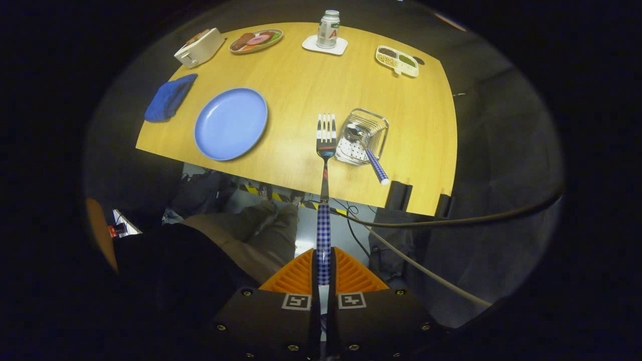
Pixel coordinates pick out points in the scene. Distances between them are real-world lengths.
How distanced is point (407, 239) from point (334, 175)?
52.28 inches

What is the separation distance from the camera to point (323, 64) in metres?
0.34

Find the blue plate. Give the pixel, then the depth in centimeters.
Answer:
(230, 123), 33.0 centimeters

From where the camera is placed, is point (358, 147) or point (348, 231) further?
point (348, 231)

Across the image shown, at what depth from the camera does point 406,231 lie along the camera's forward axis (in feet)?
4.29

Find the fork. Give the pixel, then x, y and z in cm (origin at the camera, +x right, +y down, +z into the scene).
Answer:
(325, 201), at (0.1, 1.5, 15.7)

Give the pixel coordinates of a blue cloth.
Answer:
[169,97]

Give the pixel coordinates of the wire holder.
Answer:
(362, 136)

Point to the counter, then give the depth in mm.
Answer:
(301,90), 344 mm

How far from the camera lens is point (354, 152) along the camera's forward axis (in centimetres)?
35.9

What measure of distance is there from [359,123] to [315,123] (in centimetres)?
10.3

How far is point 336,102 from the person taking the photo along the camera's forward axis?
0.35m

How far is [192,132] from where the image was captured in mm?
325

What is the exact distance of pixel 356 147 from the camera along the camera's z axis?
358 mm

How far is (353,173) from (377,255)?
1.18 metres

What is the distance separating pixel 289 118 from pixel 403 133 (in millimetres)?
285

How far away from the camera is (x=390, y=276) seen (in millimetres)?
1214

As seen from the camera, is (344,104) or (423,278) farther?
(423,278)

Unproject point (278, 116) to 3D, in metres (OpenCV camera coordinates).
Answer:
(-0.109, -0.193, 0.346)

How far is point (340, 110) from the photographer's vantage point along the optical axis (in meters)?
0.36

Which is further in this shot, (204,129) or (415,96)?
(415,96)

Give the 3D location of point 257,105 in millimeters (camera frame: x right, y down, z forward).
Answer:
(-160, -226, 325)
